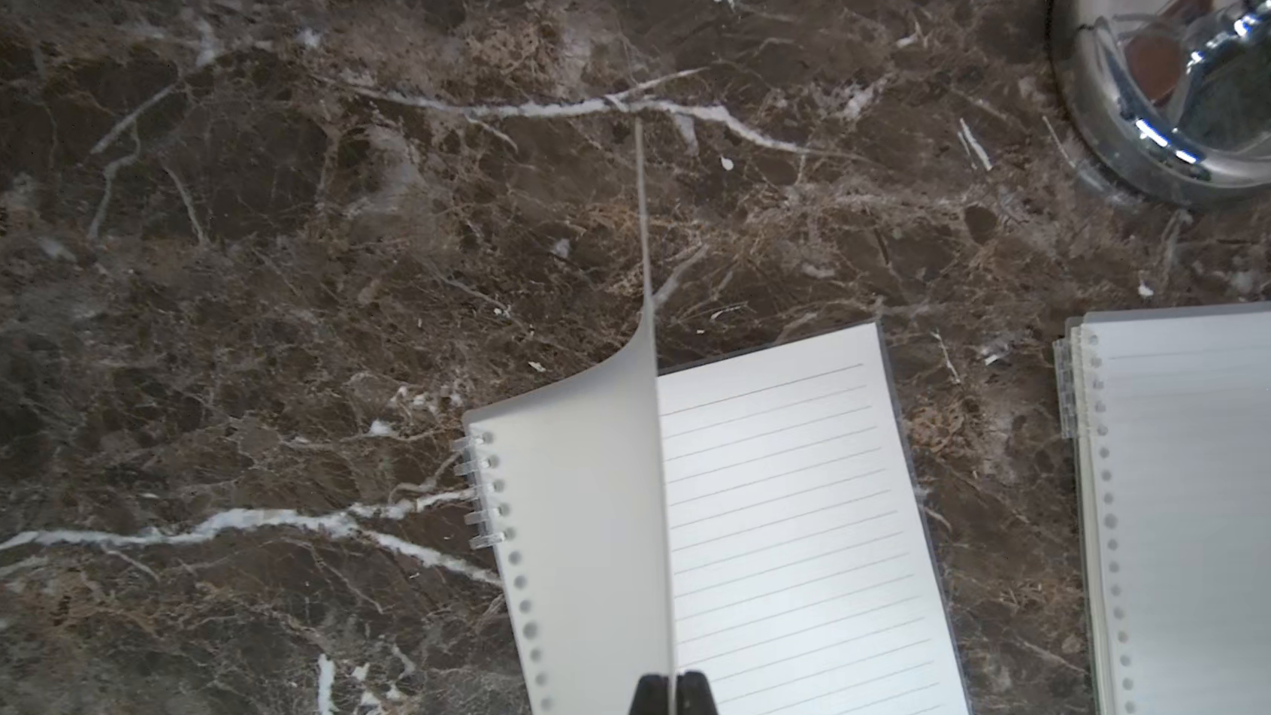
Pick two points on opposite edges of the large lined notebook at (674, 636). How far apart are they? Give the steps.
Real span ~ 18.0 cm
Endpoints: (525, 672), (934, 574)
Span in pixels = sqrt((934 - 525)**2 + (672 - 574)**2) = 421 px
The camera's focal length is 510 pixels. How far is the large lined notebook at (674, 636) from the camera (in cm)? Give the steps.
Distance = focal length * real span / span in pixels = 510 * 18.0 / 421 = 21.8 cm
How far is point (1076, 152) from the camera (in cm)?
24.1
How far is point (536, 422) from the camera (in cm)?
21.6
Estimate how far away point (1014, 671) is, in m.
0.225
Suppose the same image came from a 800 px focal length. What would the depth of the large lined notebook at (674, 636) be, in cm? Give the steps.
Distance = focal length * real span / span in pixels = 800 * 18.0 / 421 = 34.2 cm
